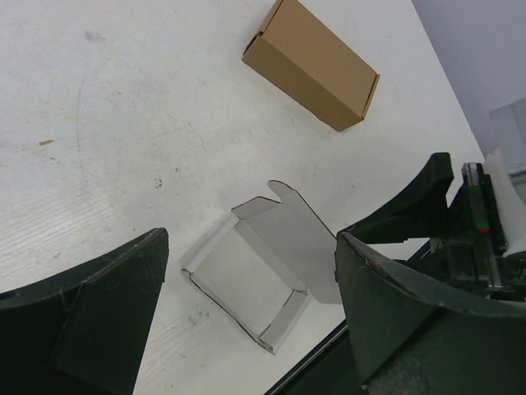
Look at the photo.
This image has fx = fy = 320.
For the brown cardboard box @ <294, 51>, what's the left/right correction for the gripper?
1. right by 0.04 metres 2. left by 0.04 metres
1
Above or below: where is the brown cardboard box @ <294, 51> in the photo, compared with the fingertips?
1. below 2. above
2
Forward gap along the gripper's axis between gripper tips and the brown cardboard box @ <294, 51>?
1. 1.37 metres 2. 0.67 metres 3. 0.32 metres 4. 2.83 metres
3
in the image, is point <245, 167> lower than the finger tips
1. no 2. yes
1
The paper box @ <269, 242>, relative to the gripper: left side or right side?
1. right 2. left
1
